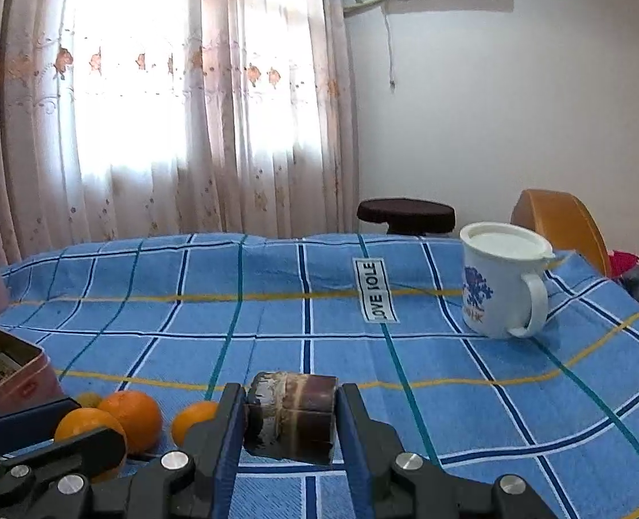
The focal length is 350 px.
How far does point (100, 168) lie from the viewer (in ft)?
3.50

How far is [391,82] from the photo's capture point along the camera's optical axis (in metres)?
2.30

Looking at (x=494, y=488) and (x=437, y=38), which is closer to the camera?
(x=494, y=488)

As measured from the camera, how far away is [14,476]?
59 millimetres

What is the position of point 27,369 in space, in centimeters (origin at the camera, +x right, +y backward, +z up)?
(-22.1, -18.9, -7.6)

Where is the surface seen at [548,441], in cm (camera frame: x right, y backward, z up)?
(16.2, -18.1, -11.7)

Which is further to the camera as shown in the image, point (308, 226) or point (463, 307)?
point (308, 226)

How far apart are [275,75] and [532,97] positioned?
1.62 meters

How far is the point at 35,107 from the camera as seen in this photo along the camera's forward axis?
0.79 meters

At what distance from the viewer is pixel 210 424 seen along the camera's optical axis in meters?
0.09

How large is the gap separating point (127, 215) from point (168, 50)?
728 mm

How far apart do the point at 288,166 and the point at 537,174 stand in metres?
1.61

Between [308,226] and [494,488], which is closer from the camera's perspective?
[494,488]

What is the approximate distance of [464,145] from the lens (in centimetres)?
217.8

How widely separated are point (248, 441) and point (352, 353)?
0.20m

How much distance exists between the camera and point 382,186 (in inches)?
100.07

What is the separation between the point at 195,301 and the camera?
39.7 cm

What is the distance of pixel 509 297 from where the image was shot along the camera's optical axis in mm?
298

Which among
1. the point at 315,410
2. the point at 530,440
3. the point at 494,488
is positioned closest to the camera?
the point at 494,488

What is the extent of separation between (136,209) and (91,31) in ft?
2.47

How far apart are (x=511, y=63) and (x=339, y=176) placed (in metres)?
1.48

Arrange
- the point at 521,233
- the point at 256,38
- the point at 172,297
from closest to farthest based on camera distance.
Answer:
the point at 521,233 < the point at 172,297 < the point at 256,38

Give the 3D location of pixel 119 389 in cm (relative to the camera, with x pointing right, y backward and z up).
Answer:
(-16.3, -24.0, -10.4)
